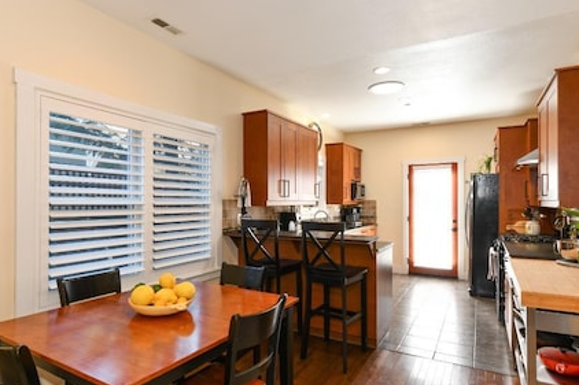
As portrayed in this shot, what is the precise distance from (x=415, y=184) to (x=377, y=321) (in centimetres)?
387

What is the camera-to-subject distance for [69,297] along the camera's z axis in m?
2.03

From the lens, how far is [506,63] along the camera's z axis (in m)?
3.65

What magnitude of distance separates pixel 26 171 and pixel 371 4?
2.49 metres

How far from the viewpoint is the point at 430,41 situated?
3140mm

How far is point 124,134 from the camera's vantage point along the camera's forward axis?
2.77 metres

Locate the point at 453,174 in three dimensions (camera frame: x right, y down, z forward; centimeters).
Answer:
(285, -30, 639)

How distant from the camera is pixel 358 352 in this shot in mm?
3280

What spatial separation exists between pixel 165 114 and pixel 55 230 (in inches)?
51.5

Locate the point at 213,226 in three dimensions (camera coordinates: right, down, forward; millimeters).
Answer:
(-791, 357, 3667)

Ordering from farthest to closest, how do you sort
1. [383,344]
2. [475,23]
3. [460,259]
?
1. [460,259]
2. [383,344]
3. [475,23]

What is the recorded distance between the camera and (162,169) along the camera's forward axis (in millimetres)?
3098

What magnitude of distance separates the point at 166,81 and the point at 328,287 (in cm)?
238

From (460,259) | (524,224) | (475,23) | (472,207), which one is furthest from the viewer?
(460,259)

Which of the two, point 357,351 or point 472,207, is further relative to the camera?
point 472,207

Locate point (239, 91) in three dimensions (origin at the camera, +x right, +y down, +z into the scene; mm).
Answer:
(-580, -1152, 4108)

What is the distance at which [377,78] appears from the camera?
407cm

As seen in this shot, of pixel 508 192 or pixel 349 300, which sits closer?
pixel 349 300

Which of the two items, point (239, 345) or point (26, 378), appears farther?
point (239, 345)

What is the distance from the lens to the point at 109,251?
8.61 ft

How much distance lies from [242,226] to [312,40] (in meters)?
1.77

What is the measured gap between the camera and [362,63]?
363cm

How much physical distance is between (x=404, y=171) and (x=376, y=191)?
24.4 inches
